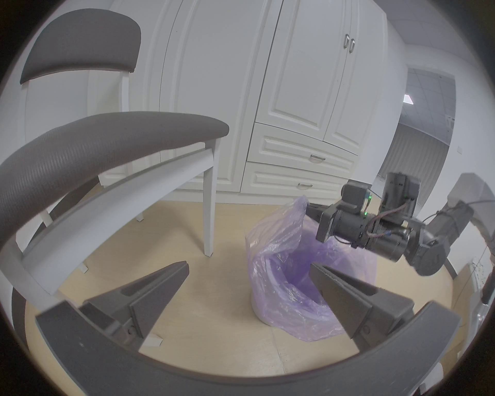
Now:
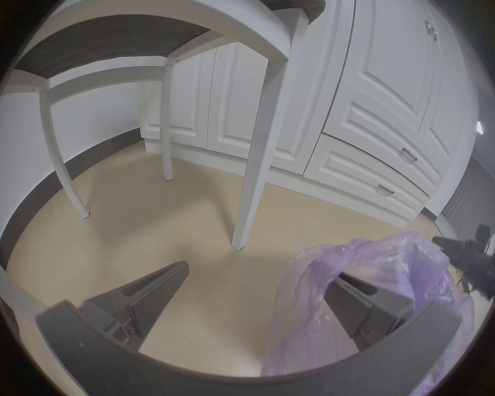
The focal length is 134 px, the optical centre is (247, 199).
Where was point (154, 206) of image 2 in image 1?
[139, 244]
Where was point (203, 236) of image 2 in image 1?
[184, 254]
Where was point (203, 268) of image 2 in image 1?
[192, 273]
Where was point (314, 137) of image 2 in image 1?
[241, 165]
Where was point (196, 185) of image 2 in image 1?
[164, 219]
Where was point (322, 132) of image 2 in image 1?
[246, 161]
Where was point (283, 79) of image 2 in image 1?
[212, 174]
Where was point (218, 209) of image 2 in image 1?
[187, 233]
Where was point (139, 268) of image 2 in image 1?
hidden
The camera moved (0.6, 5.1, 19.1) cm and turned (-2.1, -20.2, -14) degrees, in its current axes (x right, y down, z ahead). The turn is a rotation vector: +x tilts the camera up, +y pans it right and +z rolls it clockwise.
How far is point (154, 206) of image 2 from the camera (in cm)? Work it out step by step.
Match in image 1: (139, 244)
Lens distortion: too large to triangulate
Depth by eye ≈ 35.5 cm
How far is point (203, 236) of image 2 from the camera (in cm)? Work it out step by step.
Match in image 1: (184, 254)
Lens distortion: too large to triangulate
Depth by eye ≈ 31.8 cm
